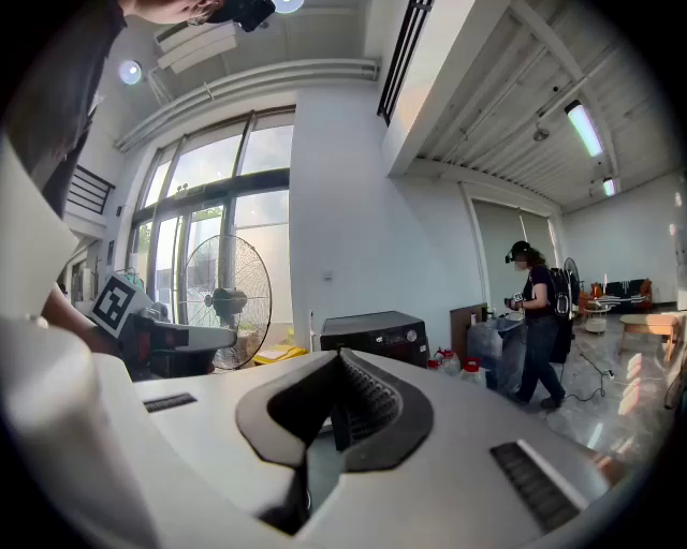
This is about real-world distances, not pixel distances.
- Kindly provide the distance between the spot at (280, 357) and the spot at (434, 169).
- 2.74 m
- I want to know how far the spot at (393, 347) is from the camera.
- 0.83 m
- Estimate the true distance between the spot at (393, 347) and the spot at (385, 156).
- 2.08 m
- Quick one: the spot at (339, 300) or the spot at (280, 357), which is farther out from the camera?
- the spot at (339, 300)
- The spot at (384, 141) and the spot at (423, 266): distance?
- 1.63 m
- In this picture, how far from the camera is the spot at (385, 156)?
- 1.73 m
